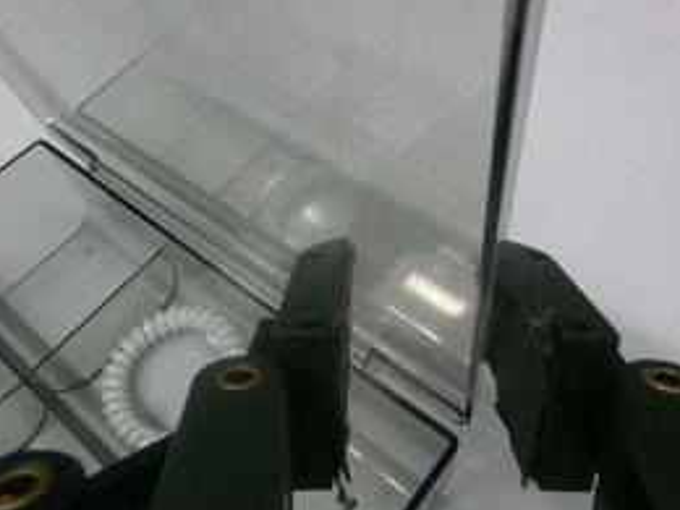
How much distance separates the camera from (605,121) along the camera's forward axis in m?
0.239

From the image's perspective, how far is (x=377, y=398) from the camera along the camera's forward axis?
148 millimetres

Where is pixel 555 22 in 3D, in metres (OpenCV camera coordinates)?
(0.107, -0.115, 0.278)

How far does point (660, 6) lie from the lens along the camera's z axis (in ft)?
0.902

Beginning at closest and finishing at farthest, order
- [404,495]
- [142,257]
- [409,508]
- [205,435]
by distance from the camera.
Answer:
1. [205,435]
2. [409,508]
3. [404,495]
4. [142,257]

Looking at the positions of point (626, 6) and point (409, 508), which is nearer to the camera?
point (409, 508)

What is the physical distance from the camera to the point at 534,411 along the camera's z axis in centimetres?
7.7

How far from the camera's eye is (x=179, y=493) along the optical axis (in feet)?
0.179

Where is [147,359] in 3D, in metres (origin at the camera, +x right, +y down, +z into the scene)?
(-0.068, 0.037, 0.205)

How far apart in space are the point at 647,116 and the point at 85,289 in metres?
0.243

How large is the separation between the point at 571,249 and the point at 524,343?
0.460 feet

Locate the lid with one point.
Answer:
[241, 95]

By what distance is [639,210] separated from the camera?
0.699 ft

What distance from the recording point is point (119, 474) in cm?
6.7

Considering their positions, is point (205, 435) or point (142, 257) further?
point (142, 257)

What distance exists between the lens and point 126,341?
7.94 inches

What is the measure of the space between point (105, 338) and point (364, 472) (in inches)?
4.23

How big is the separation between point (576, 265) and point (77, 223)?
0.200 m
